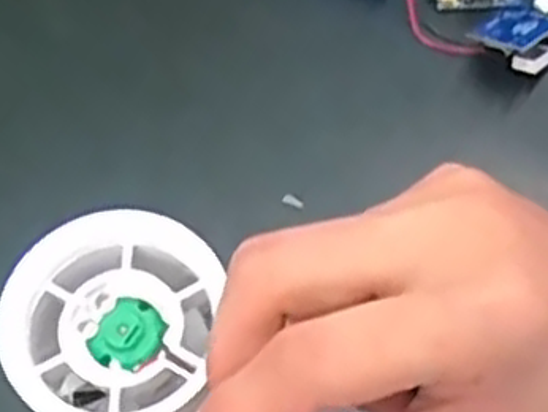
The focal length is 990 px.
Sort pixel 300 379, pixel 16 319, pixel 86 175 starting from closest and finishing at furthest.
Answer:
pixel 300 379 → pixel 16 319 → pixel 86 175

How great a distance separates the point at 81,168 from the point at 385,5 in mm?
119

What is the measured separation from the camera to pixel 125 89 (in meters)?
0.346

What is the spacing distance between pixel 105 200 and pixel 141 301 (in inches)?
2.85

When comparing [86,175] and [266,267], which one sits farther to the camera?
[86,175]

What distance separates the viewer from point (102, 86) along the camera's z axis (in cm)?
34.5

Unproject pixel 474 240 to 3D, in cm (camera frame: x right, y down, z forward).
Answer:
(4.2, 0.7, 20.8)

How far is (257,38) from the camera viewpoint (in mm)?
352

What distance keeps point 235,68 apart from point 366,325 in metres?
0.167

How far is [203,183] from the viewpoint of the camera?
32.8cm

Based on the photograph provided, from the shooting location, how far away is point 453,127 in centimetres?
33.5

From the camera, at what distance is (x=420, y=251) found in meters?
0.208

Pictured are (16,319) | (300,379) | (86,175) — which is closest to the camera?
(300,379)

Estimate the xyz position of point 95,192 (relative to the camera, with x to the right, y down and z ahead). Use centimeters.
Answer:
(-5.7, -0.4, 32.5)

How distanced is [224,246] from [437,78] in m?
0.094

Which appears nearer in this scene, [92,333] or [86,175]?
[92,333]

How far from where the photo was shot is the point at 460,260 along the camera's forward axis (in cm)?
20.4

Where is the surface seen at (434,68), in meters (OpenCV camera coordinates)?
(0.055, -0.046, 0.341)

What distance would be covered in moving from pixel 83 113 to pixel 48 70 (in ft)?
0.068

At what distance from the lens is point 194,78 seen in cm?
34.7

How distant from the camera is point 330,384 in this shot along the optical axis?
19.8cm
